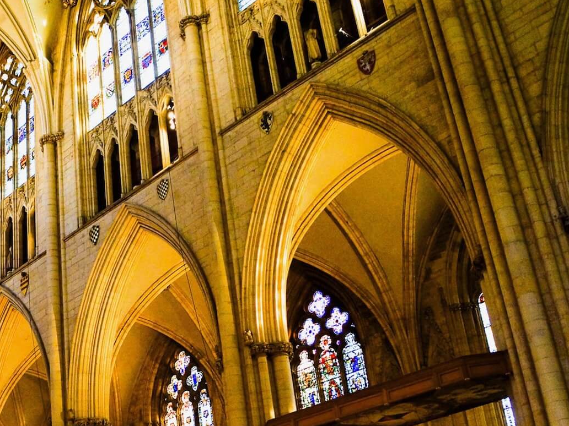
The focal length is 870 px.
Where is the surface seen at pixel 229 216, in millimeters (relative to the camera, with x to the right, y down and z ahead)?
(-810, 54, 12878)

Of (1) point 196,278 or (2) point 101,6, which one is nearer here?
(1) point 196,278

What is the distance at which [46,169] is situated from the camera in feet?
55.6

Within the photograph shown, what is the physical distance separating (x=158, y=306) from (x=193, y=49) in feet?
20.7

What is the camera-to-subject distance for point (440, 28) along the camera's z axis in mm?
10562

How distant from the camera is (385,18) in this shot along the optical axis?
12.2 meters

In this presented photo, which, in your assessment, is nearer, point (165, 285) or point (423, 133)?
point (423, 133)

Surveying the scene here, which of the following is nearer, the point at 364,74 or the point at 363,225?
the point at 364,74

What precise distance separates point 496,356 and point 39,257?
32.6ft

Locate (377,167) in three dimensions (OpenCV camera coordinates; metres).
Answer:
(1.59, -0.77, 15.32)

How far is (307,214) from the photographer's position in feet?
43.2

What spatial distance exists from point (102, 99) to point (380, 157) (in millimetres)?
6270

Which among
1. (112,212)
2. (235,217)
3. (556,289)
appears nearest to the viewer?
(556,289)

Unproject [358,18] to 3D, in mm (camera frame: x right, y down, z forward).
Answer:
(998, -2671, 12367)

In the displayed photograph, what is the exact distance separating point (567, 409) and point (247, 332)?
15.4ft

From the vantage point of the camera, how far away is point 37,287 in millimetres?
16448

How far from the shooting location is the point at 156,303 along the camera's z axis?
18.3 metres

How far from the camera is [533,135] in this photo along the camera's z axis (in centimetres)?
971

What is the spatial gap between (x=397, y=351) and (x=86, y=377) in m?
5.58

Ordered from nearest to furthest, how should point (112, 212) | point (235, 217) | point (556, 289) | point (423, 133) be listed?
point (556, 289) < point (423, 133) < point (235, 217) < point (112, 212)

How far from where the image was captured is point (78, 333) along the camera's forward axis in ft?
49.3

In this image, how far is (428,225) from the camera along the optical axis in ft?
53.1

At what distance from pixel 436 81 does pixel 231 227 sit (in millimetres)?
3792
